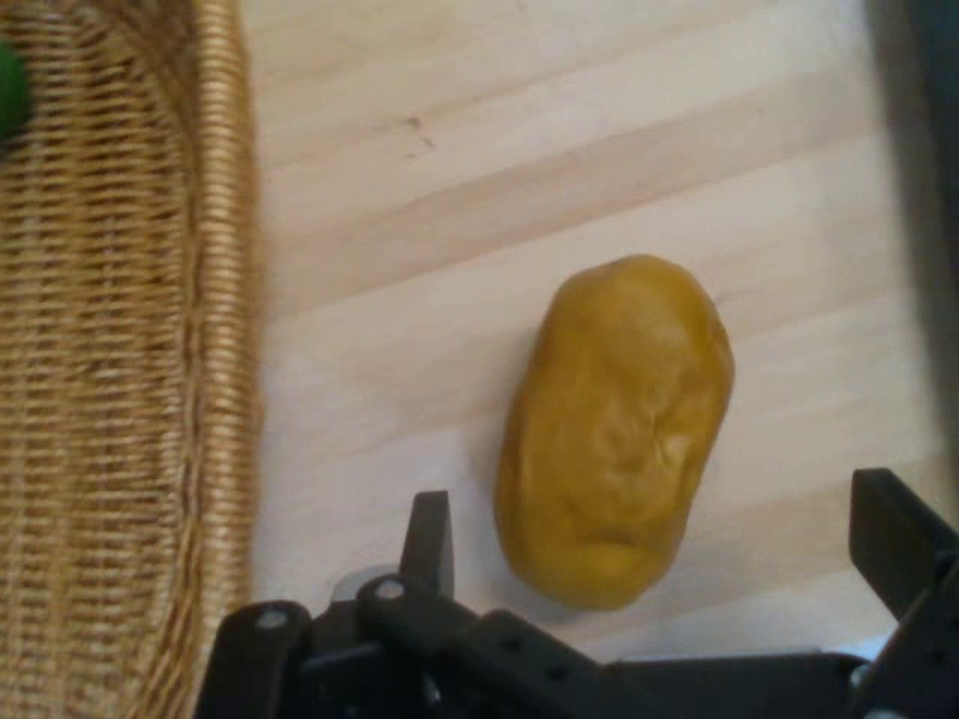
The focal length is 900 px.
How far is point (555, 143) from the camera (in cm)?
28.2
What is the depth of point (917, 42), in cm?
26.9
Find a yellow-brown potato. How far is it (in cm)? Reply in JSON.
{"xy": [621, 403], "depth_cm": 22.2}
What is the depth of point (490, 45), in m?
0.288
